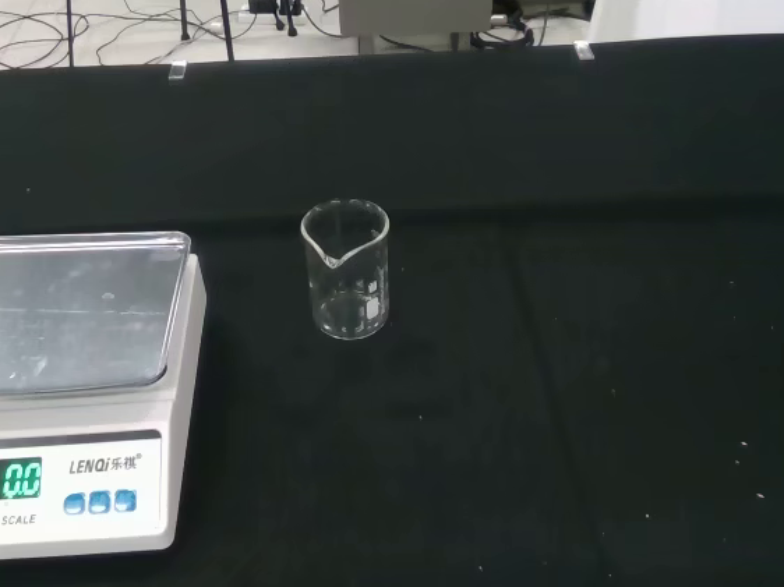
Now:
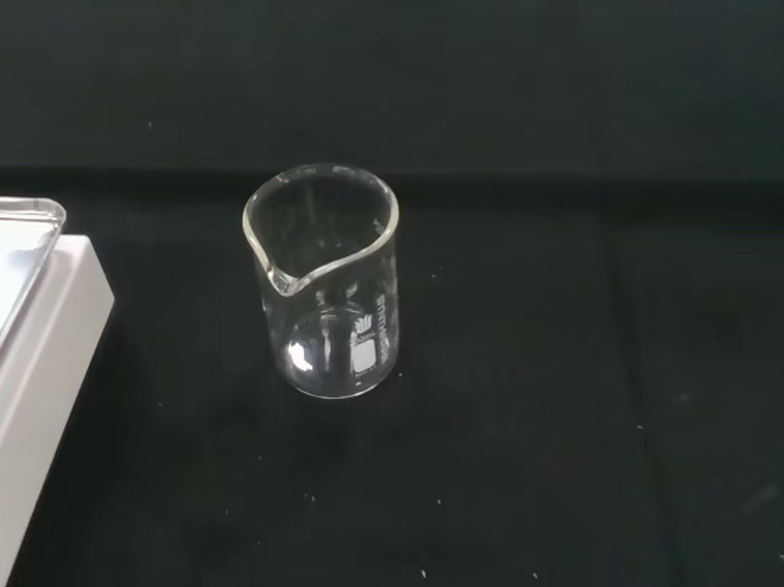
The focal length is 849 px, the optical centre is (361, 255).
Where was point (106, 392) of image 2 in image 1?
[215, 347]
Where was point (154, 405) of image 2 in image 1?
[246, 351]
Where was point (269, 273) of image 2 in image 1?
[323, 257]
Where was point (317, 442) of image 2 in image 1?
[349, 362]
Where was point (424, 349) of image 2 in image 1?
[403, 308]
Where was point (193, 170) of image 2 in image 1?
[235, 218]
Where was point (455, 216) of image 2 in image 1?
[410, 234]
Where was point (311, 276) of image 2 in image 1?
[346, 256]
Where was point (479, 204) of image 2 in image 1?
[424, 225]
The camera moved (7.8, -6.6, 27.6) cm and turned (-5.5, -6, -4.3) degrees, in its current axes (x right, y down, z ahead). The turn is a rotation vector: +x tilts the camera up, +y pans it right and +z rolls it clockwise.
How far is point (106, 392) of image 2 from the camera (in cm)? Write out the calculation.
In image 1: (215, 347)
Lens distortion: small
Without the rotation = (215, 347) rotated by (5.5, 6, 4.3) degrees = (302, 257)
Shift in x = 302 - 106 = 196 px
Pixels from centre = 302 - 361 = -59 px
Depth = (focal length * move right - pixels from centre * move ahead) / shift = (849 * 7.8 - (-59) * 27.6) / 196 = (6622.2 - (-1628.4)) / 196 = 8250.6 / 196 = 42.1 cm
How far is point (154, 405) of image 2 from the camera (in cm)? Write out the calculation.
In image 1: (246, 351)
Lens distortion: small
Without the rotation = (246, 351) rotated by (5.5, 6, 4.3) degrees = (332, 263)
Shift in x = 332 - 154 = 178 px
Pixels from centre = 332 - 361 = -29 px
Depth = (focal length * move right - pixels from centre * move ahead) / shift = (849 * 7.8 - (-29) * 27.6) / 178 = (6622.2 - (-800.4)) / 178 = 7422.6 / 178 = 41.7 cm
